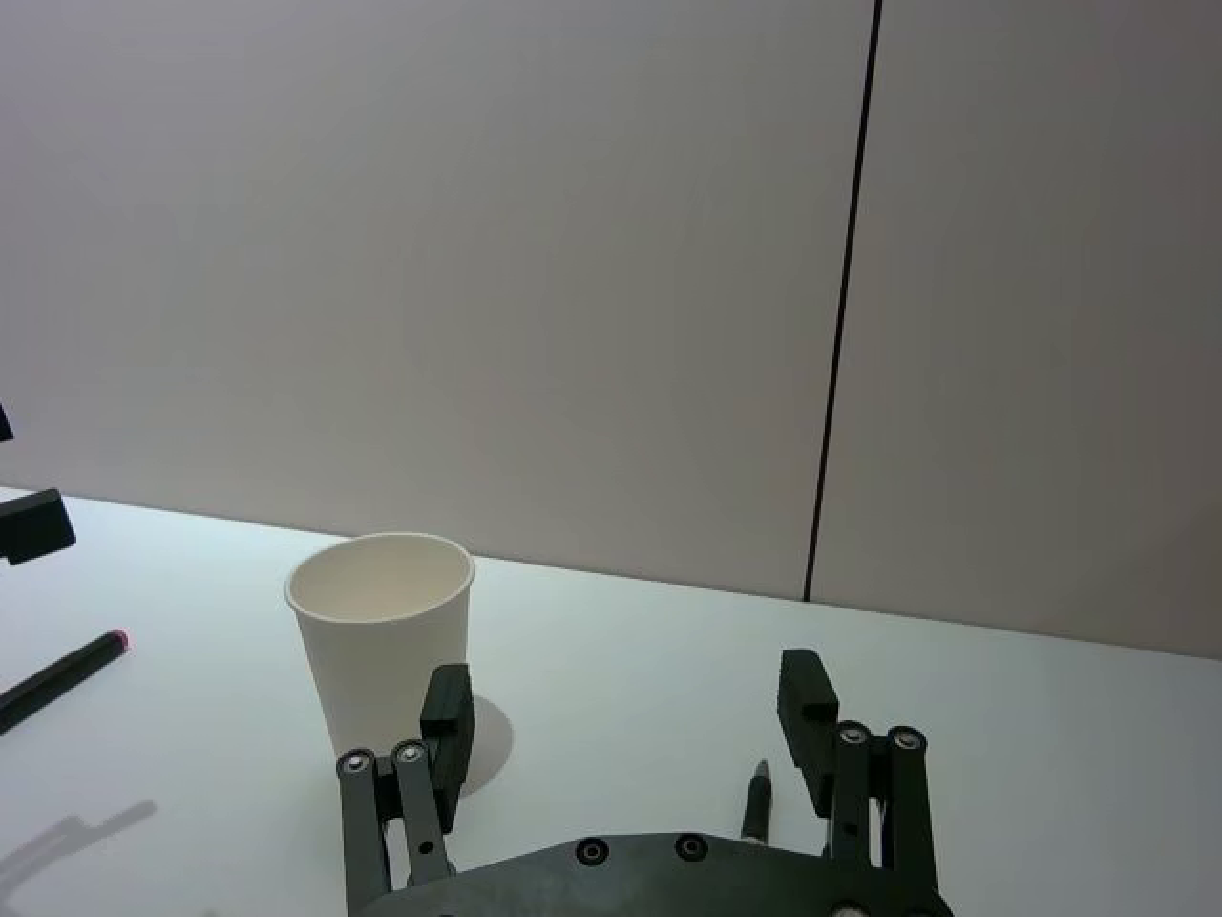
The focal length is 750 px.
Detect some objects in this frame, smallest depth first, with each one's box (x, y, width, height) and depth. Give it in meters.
- black pen: [741, 760, 30, 84], 0.385 m
- white paper cup: [286, 533, 189, 224], 0.418 m
- black pen: [0, 630, 128, 104], 0.496 m

